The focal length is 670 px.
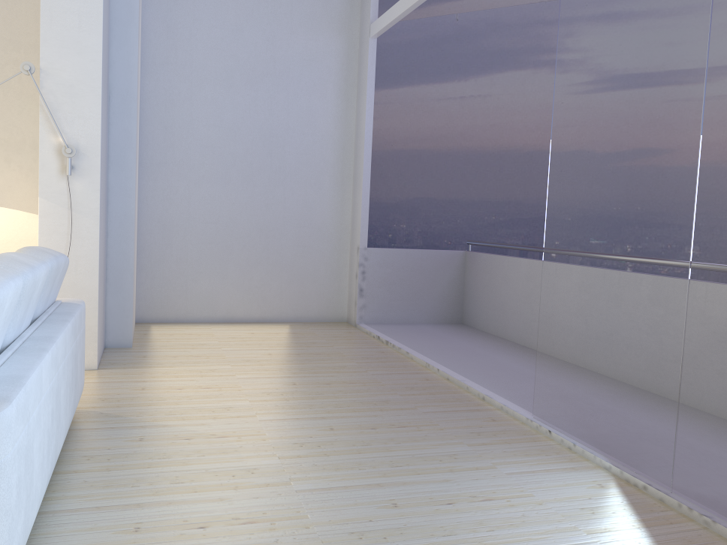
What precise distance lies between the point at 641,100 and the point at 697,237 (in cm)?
67

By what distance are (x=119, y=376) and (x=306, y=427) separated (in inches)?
58.9

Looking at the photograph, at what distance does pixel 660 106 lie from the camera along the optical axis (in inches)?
106

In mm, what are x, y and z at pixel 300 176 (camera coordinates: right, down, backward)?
(-618, -940, -6489)

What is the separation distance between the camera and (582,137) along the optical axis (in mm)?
3166

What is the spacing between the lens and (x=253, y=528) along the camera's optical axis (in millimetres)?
2221

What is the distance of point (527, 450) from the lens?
10.2ft

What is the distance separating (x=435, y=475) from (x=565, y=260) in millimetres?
1252

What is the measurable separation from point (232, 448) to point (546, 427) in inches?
61.4

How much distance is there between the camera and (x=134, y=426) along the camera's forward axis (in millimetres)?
3202

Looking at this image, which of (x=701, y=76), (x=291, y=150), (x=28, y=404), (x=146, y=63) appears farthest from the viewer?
(x=291, y=150)

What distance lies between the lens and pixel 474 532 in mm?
2258

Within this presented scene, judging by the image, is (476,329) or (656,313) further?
(476,329)

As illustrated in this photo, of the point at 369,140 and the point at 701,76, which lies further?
the point at 369,140

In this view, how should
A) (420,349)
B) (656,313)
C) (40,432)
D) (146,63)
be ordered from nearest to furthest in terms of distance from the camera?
1. (40,432)
2. (656,313)
3. (420,349)
4. (146,63)

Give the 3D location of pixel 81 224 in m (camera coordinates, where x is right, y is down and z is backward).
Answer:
(-1.77, -0.30, -4.18)

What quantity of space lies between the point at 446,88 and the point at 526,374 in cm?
598

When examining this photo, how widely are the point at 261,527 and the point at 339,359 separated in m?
2.71

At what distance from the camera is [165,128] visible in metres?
6.08

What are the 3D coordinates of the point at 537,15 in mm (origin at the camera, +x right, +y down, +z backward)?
(2297, -3398, -8777)

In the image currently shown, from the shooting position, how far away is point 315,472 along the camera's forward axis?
2.73 m

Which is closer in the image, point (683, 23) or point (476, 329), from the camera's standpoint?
point (683, 23)

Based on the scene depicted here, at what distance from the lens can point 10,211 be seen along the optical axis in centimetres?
469
